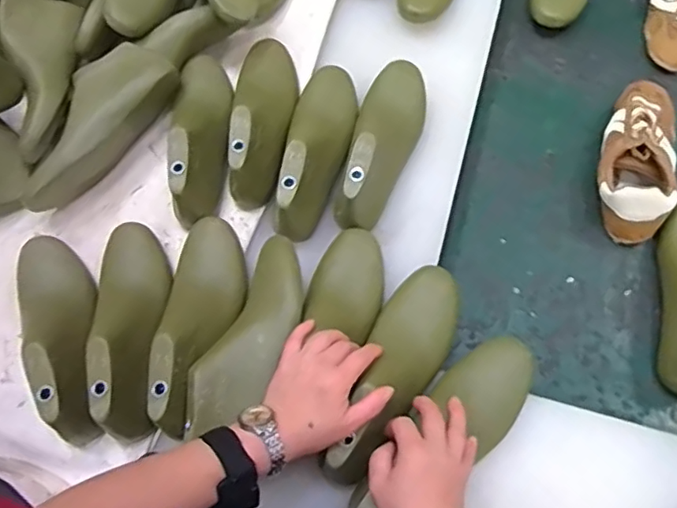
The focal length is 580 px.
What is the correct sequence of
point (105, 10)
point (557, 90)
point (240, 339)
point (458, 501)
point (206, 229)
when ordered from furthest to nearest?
point (557, 90)
point (105, 10)
point (206, 229)
point (240, 339)
point (458, 501)

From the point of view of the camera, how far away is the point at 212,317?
0.606m

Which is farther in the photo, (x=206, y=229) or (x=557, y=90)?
(x=557, y=90)

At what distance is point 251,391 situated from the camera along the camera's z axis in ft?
1.888

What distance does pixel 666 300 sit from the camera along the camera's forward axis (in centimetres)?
66.9

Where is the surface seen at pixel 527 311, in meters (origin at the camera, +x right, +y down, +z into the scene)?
(0.230, 0.070, 0.706)

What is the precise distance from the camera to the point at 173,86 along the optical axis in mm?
750

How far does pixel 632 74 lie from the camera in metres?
0.831

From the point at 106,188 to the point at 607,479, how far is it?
666 mm

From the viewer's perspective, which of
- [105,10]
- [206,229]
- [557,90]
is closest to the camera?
[206,229]

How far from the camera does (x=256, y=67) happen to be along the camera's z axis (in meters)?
0.759

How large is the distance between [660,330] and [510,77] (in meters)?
0.404

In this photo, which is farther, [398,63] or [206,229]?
[398,63]

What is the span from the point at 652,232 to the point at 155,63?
0.654 meters

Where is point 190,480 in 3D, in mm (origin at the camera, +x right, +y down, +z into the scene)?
(-114, 175, 447)

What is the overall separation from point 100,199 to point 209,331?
0.888ft

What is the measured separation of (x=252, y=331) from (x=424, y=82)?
41.2 centimetres

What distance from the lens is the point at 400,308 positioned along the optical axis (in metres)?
0.628

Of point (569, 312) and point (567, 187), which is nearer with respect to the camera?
point (569, 312)

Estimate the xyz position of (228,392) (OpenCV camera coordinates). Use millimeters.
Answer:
(-108, 135, 566)

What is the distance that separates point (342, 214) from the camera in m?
0.655

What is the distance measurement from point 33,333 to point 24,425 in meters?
0.103

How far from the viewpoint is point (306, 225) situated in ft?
2.234
